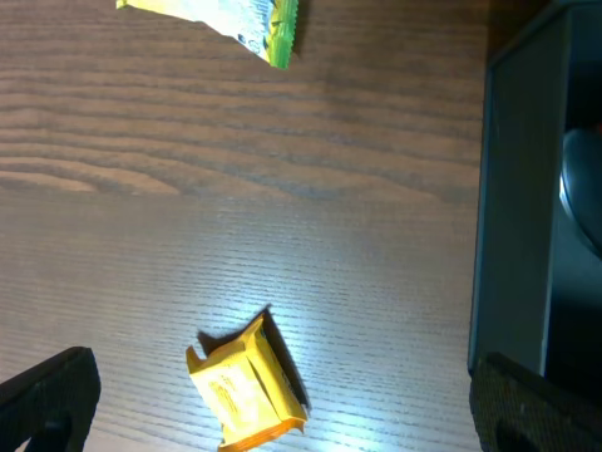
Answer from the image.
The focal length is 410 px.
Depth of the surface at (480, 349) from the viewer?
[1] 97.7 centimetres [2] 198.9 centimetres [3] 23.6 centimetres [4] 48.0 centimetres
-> 3
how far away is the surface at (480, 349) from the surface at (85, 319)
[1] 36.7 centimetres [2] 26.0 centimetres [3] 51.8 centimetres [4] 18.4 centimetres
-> 2
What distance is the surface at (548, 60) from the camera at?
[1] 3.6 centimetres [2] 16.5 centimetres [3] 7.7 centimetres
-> 2
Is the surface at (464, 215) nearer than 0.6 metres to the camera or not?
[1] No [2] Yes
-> 2
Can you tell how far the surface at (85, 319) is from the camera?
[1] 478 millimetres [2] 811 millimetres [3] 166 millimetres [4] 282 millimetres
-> 4
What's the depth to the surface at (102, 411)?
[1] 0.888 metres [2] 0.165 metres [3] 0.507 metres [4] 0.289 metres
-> 4
